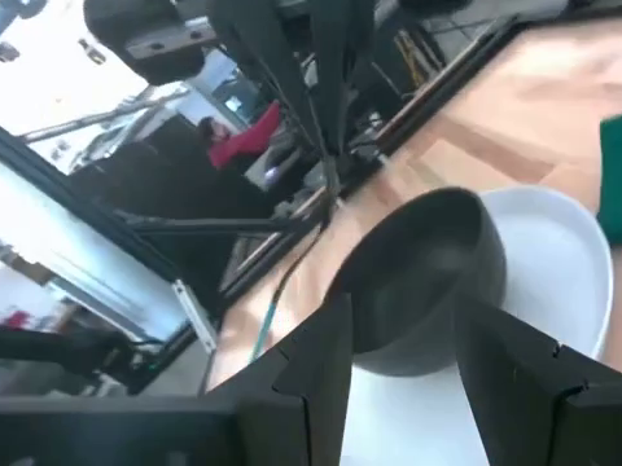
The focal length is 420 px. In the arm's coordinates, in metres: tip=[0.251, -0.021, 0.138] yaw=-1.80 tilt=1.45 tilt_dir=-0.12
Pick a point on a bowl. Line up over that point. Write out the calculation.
Bowl: at (426, 277)
Where the gripper would land: below the image
Gap right in the image ≈ -0.058 m
Gap up in the image ≈ 0.213 m
Image right, in the arm's axes = (cos(yaw), sin(yaw)) = (cos(-1.80), sin(-1.80)) = (-0.227, -0.974)
Image up, in the arm's axes = (-sin(yaw), cos(yaw)) = (0.974, -0.227)
Move = gap right × image right + gap up × image up = -0.058 × (-0.227, -0.974) + 0.213 × (0.974, -0.227) = (0.221, 0.008) m
Target = tip + move = (0.251, -0.021) + (0.221, 0.008) = (0.472, -0.013) m
Length of the move = √(0.221² + 0.008²) = 0.221 m
Lined up already (within 0.02 m)? 0.221 ≥ 0.02, so no
